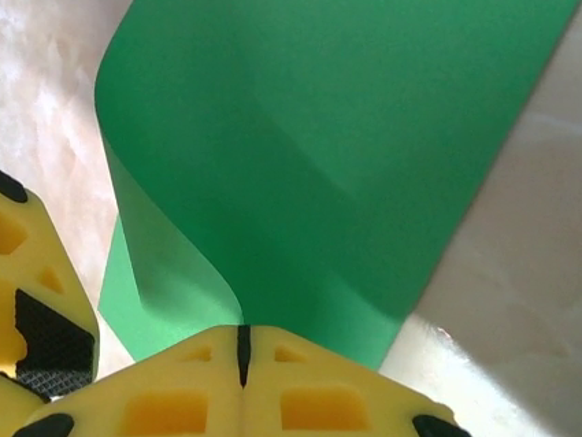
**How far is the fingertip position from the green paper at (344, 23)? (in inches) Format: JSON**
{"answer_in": 2.5}

